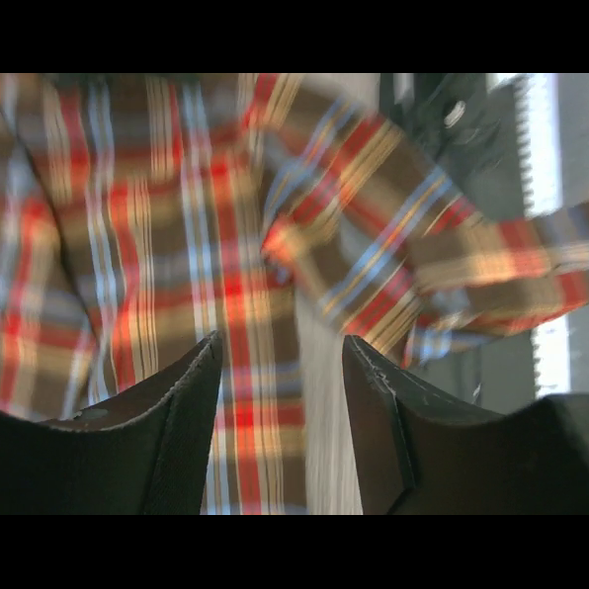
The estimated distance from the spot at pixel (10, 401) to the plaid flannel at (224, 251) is 9.8 in.
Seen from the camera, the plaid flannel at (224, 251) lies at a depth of 14.0 in.
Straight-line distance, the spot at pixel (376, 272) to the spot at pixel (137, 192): 9.4 in.
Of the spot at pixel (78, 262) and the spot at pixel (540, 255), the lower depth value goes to the spot at pixel (540, 255).
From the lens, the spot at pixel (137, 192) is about 14.7 in away.
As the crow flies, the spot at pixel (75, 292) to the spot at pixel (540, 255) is 16.1 in.
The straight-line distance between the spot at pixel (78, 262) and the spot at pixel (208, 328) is 6.0 in.
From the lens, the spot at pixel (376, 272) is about 13.2 in away.
